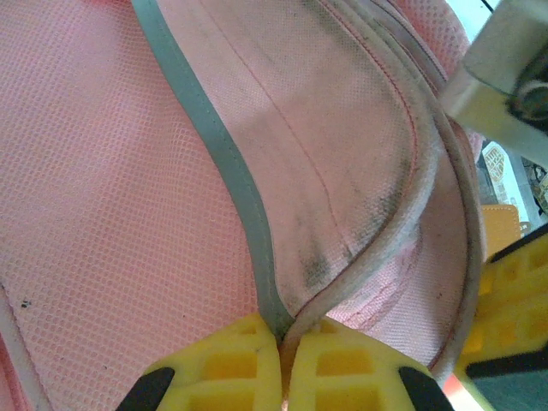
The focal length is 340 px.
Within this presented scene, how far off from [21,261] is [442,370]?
0.136m

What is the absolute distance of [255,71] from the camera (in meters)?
0.116

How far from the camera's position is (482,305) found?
0.373ft

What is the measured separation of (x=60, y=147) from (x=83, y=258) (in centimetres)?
3.9

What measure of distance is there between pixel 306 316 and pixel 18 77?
12.1 centimetres

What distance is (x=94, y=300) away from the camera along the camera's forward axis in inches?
4.14

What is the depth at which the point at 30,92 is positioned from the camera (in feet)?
0.374

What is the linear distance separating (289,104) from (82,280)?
8.8cm

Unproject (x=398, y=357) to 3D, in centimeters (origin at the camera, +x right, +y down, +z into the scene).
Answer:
(2.5, 3.0, 6.7)

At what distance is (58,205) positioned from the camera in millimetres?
110

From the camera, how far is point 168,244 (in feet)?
0.358

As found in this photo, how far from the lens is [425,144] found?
0.102 metres

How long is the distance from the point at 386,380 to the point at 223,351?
0.032 metres

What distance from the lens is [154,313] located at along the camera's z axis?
0.105 metres

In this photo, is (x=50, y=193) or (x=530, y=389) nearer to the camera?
(x=530, y=389)

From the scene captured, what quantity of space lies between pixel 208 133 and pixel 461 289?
10.2 cm

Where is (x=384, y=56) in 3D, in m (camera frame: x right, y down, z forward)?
(0.036, -0.048, 0.108)

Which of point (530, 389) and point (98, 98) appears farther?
point (98, 98)

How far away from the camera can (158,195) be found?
113 mm

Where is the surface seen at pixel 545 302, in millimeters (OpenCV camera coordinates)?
(76, 27, 93)

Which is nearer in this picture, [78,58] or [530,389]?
[530,389]
